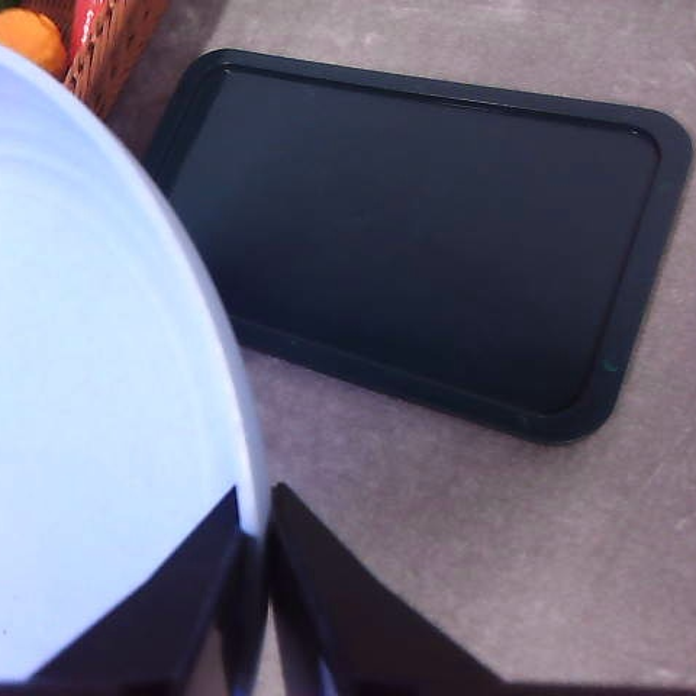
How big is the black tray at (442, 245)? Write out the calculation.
Real size ~ 26.7 cm
Opposite edges: (154, 140), (649, 292)
Apparent size = sqrt((649 - 154)**2 + (292 - 140)**2) = 518 px
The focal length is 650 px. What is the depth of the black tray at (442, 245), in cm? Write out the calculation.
Depth = focal length * real size / apparent size = 650 * 26.7 / 518 = 33.5 cm
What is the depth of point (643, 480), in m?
0.261
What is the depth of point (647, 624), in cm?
24.6
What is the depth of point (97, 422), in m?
0.152
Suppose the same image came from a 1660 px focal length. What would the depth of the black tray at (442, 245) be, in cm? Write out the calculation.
Depth = focal length * real size / apparent size = 1660 * 26.7 / 518 = 85.6 cm
